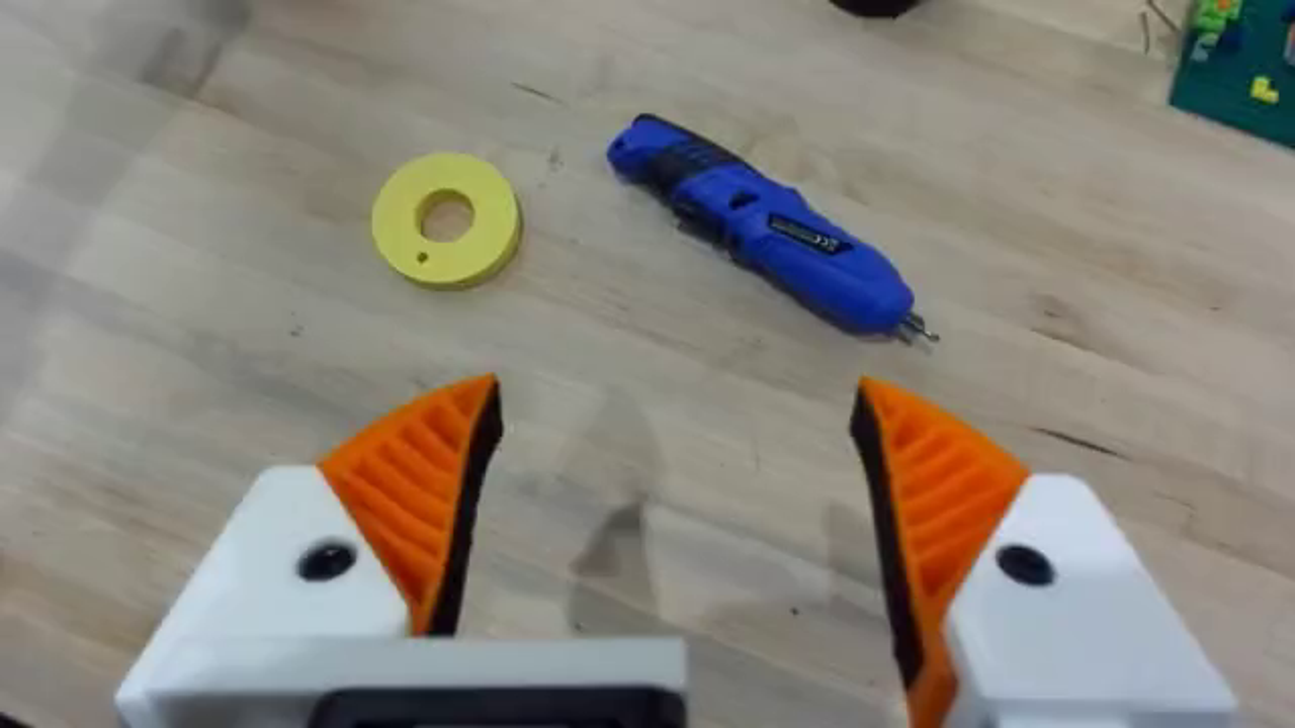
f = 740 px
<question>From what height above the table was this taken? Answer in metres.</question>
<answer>0.426</answer>
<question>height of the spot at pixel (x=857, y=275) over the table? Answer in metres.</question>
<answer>0.045</answer>
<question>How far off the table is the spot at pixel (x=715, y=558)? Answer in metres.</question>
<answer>0.000</answer>
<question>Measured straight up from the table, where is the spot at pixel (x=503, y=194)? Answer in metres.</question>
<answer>0.016</answer>
